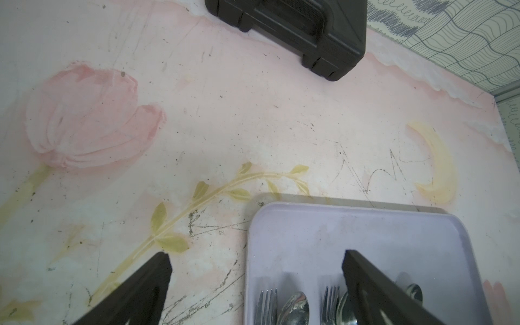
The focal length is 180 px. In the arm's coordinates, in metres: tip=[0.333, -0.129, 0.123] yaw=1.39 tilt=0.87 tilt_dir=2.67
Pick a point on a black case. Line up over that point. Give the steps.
Black case: pixel (322, 27)
Where the gripper would land: (224, 246)
Offset right in the picture ≈ 0.106 m
Offset up in the picture ≈ 0.259 m
Picture right, in the arm's axes = (cos(yaw), sin(yaw)) = (cos(1.39), sin(1.39)) = (0.180, 0.984)
Picture up, in the arm's axes = (-sin(yaw), cos(yaw)) = (-0.984, 0.180)
Move = offset right × picture right + offset up × picture up = 0.106 × (0.180, 0.984) + 0.259 × (-0.984, 0.180) = (-0.236, 0.151) m
New position = tip + move = (0.333, -0.129) + (-0.236, 0.151) = (0.097, 0.022) m
Length of the move = √((-0.236)² + 0.151²) = 0.280 m
Already lined up (within 0.02 m)? 0.280 ≥ 0.02, so no
